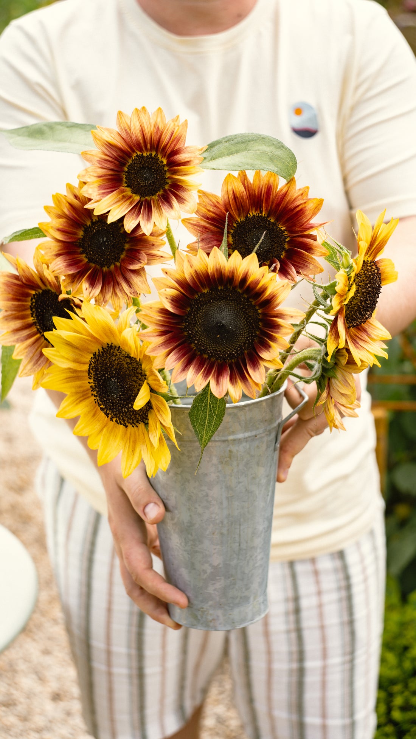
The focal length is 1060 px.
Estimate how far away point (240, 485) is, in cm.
107.4
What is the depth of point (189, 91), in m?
1.451
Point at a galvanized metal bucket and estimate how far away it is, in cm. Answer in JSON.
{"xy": [222, 514], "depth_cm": 108.6}
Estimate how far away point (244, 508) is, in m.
1.092
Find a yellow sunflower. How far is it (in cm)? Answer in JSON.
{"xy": [110, 388], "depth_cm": 95.6}
